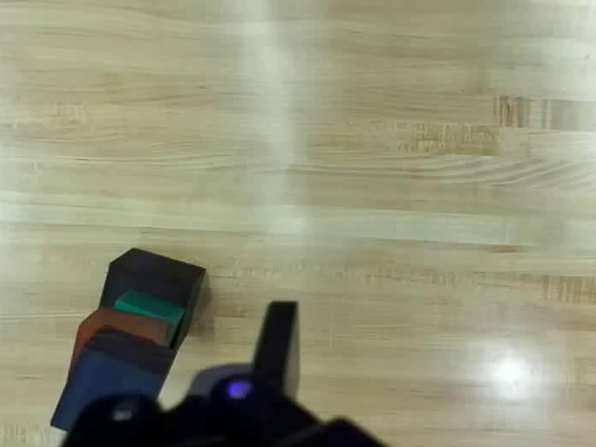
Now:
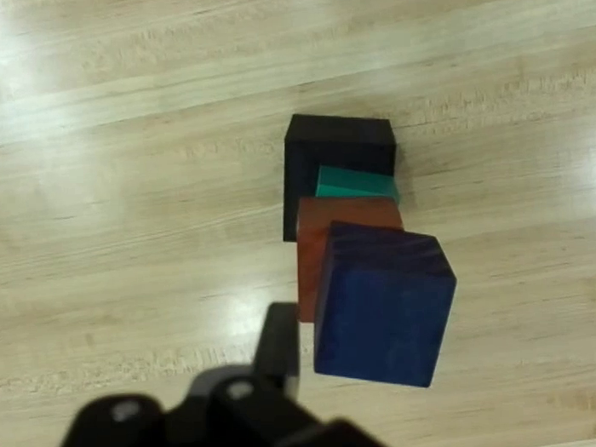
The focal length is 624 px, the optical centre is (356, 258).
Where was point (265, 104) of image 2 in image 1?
[113, 235]
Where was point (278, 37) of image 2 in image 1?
[135, 190]
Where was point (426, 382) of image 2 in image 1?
out of view
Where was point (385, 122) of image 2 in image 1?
[201, 269]
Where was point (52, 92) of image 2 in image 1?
out of view
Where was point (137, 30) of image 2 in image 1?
[29, 160]
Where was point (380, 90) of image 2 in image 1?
[203, 246]
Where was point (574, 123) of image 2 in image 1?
[342, 303]
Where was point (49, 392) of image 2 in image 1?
out of view
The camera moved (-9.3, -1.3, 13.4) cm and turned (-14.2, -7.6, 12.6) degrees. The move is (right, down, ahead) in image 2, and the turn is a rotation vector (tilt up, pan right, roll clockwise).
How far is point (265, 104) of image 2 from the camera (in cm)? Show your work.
Same point in image 1: (113, 235)
Lens distortion: small
Without the rotation = (113, 235) rotated by (14.2, 7.6, -12.6) degrees = (182, 126)
Disparity in x = 182 − 265 = -83 px
Pixels from centre = 182 − 356 = -174 px
Depth = (focal length × move right − pixels from centre × move ahead) / disparity = (624 × (-9.3) − (-174) × 13.4) / (-83) = (-5803.2 − (-2331.6)) / (-83) = -3471.6 / (-83) = 41.8 cm
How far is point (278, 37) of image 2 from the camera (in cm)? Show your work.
Same point in image 1: (135, 190)
Lens distortion: small
Without the rotation = (135, 190) rotated by (14.2, 7.6, -12.6) degrees = (189, 76)
Disparity in x = 189 − 278 = -89 px
Pixels from centre = 189 − 356 = -167 px
Depth = (focal length × move right − pixels from centre × move ahead) / disparity = (624 × (-9.3) − (-167) × 13.4) / (-89) = (-5803.2 − (-2237.8)) / (-89) = -3565.4 / (-89) = 40.1 cm
